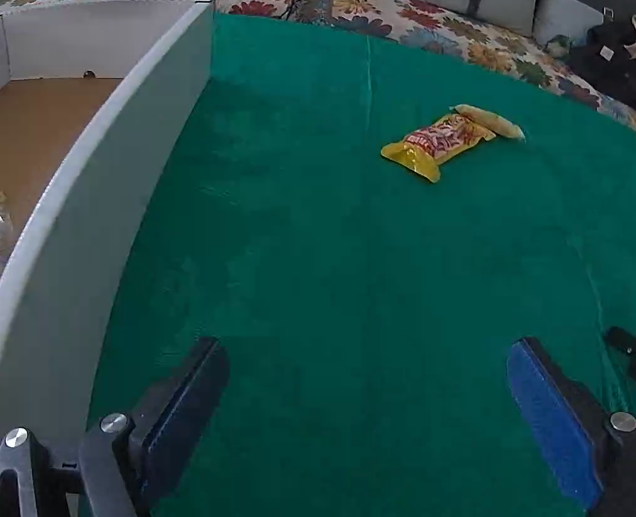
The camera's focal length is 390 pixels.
I'm wondering how far the spot at pixel [298, 208] is from the spot at pixel [621, 273]. Report lengths in cm.
Around 35.6 centimeters
Estimate the distance between the camera and the spot at pixel [276, 435]. Report lengths in cm.
Around 20.9 centimeters
Out of the spot at pixel [611, 122] and the spot at pixel [126, 160], which is closer in?
The spot at pixel [126, 160]
How far back from the lens is the spot at pixel [621, 273]? Report lengths in cm.
Around 33.4 centimeters
Camera distance of the spot at pixel [320, 470]? Report lengths in cm.
Around 20.1 centimeters
Tell me if the spot at pixel [378, 263] is nearer to the camera than 16 centimeters.
No
How far does the camera sit from the spot at pixel [298, 208]? Report lengths in cm.
Around 31.4 centimeters
Quick check: how far is the spot at pixel [276, 435] from the spot at pixel [378, 263]? Report lengths in cm.
Around 14.9 centimeters
